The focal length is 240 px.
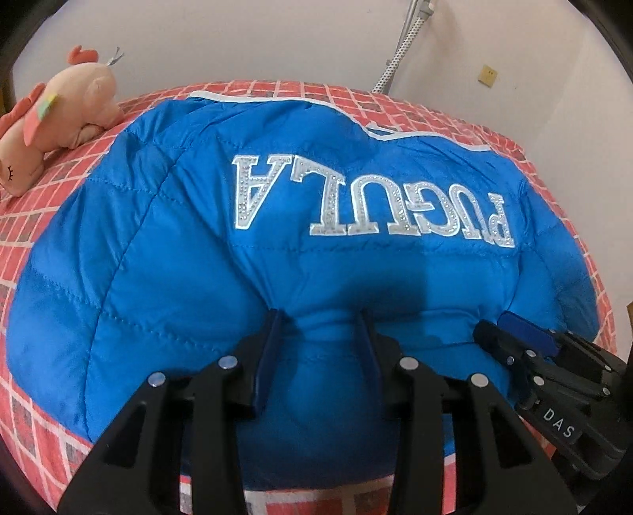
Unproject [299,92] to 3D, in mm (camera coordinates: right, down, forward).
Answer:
(-31, -292, 349)

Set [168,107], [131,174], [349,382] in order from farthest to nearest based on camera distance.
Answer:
[168,107], [131,174], [349,382]

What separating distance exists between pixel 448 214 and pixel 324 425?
5.60 inches

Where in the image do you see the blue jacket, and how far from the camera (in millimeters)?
(198,253), 110 millimeters

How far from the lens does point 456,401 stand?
6.2cm

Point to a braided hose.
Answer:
(399, 50)

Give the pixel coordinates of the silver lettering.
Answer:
[397,210]

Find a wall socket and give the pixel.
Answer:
(487, 75)

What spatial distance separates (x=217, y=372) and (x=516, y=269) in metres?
0.210

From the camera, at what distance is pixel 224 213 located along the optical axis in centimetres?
12.3

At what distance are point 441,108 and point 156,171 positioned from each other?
1.058 meters

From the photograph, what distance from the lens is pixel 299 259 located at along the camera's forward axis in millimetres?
120

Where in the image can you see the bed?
[35,221]

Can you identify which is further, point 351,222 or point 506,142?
point 506,142

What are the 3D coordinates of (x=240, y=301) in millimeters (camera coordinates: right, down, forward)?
(-35, 18, 107)

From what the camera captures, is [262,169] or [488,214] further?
[488,214]

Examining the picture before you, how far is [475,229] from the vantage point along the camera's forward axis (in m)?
0.143

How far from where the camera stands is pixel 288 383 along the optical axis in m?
0.096

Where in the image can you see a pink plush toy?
(59, 115)

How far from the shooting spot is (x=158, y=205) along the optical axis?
0.382 feet

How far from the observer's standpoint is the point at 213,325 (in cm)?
10.0

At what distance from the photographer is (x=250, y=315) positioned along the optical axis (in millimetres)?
106
